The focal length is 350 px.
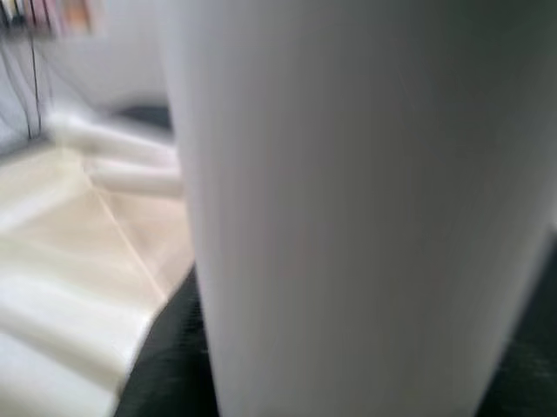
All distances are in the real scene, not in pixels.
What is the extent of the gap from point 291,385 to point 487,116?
0.053m

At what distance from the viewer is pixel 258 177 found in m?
0.049

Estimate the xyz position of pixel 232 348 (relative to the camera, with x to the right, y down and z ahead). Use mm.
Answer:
(-9, 27, 64)

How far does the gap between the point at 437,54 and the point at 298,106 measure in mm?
17

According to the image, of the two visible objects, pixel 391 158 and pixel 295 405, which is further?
pixel 295 405

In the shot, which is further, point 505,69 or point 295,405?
point 295,405

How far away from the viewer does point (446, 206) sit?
4.6 centimetres

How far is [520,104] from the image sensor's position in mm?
43

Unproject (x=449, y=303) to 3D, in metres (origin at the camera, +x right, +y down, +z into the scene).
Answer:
(0.026, 0.015, 0.053)

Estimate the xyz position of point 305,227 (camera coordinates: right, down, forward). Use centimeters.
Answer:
(0.3, 0.3, 4.9)

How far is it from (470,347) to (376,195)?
36mm

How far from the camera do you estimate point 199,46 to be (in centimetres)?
4.6

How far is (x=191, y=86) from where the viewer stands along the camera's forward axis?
0.163 ft

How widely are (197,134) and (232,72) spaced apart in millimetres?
12

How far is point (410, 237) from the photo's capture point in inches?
1.86

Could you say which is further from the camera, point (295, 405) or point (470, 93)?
point (295, 405)

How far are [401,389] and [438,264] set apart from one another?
0.088 feet

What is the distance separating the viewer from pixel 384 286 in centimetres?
5.1

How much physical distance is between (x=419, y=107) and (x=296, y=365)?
45 mm

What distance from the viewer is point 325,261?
0.050 metres

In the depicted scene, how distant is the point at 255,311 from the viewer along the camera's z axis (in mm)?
58
